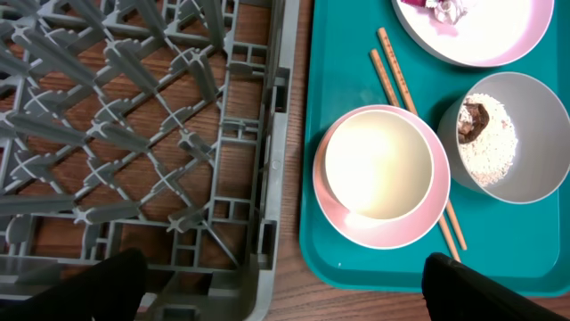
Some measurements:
Q: I'm aiming for the grey-green bowl at (535, 108): left or right from here? Format: JSON
A: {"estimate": "right"}
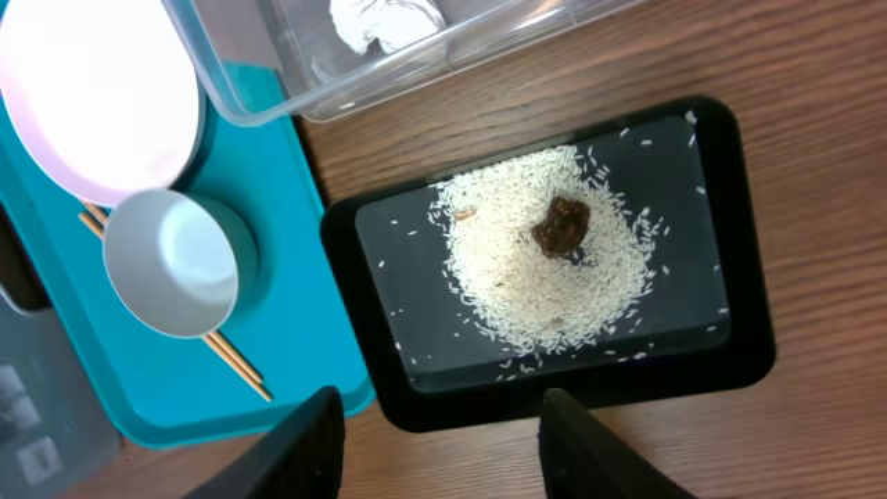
Q: I'm aiming for the black tray at (707, 351): left or right from here? Format: JSON
A: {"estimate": "right"}
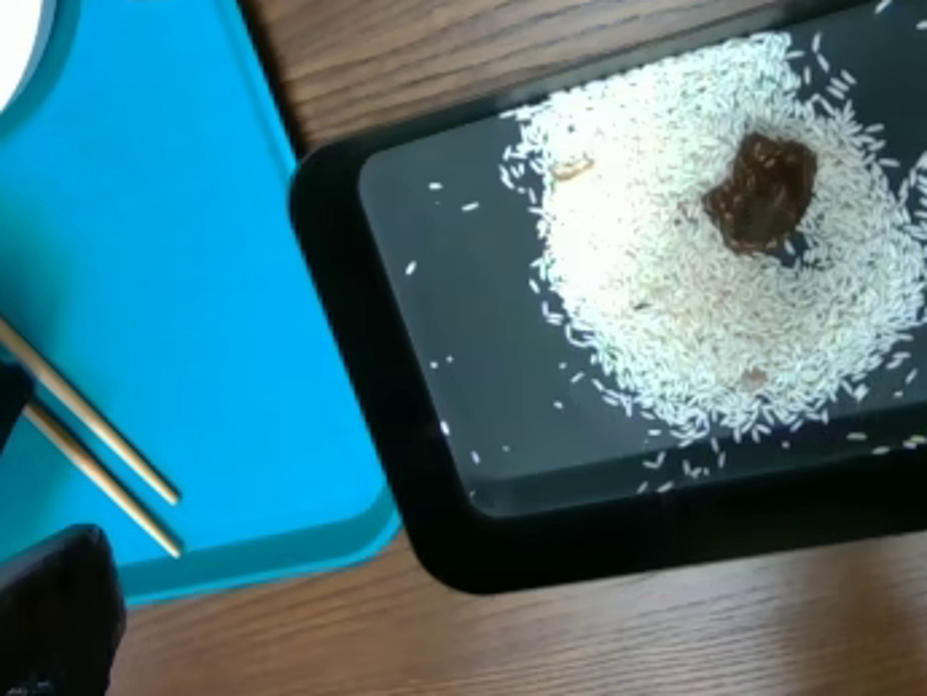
Q: I'm aiming for the rice at (689, 313): left or right from here? Format: JSON
A: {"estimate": "right"}
